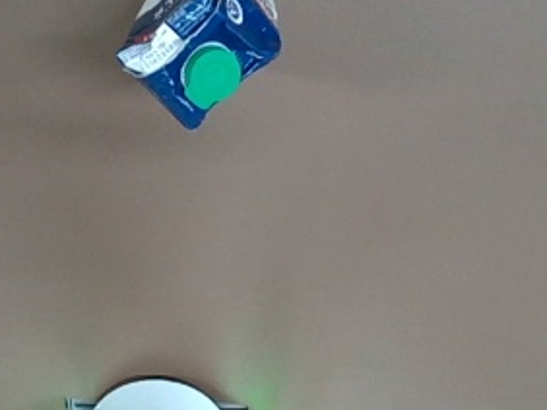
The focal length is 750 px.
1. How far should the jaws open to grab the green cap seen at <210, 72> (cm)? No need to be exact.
3 cm
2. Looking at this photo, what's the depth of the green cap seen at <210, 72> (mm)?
422 mm
